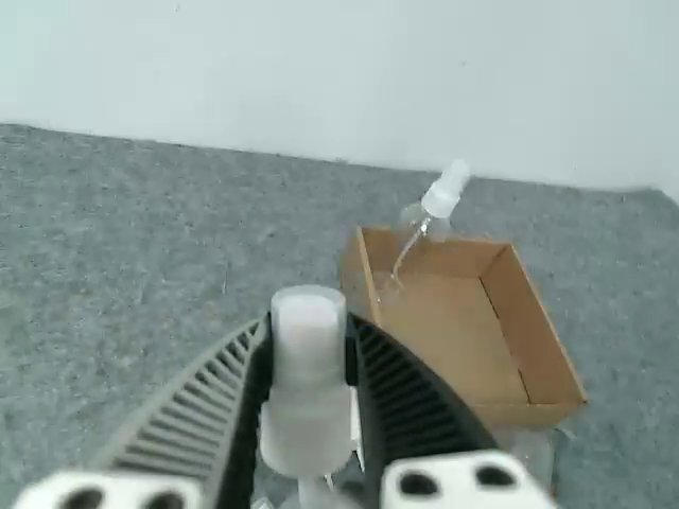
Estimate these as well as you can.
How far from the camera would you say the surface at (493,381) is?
Approximately 38.8 centimeters.
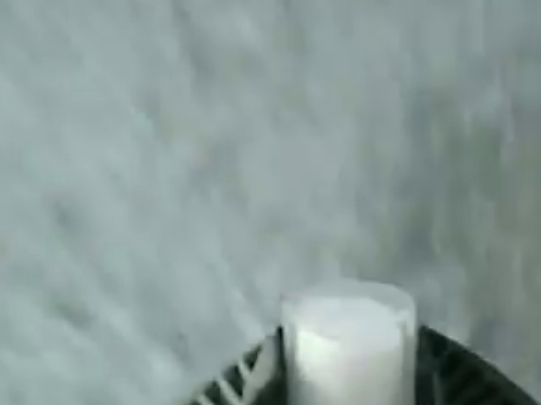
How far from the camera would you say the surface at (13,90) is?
Approximately 22.7 centimeters.
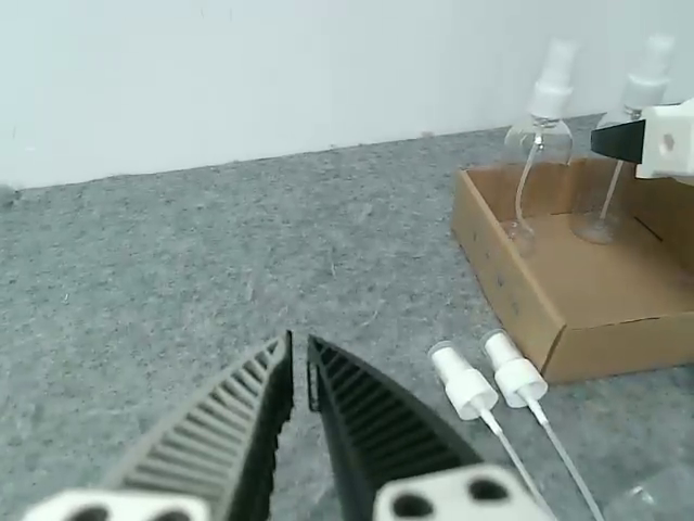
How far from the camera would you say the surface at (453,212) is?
Approximately 38.8 centimeters.
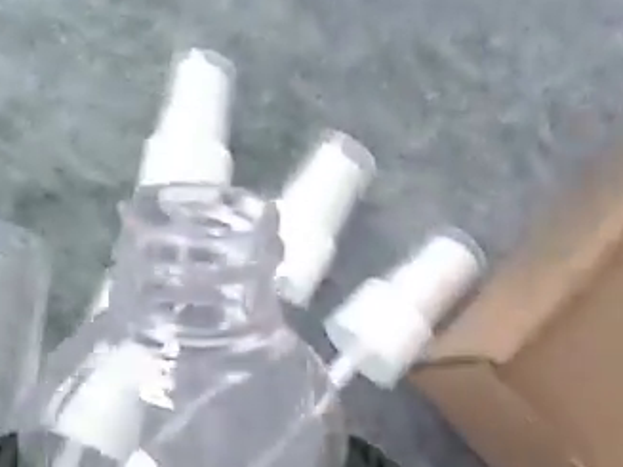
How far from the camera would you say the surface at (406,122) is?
Approximately 25.5 centimeters.
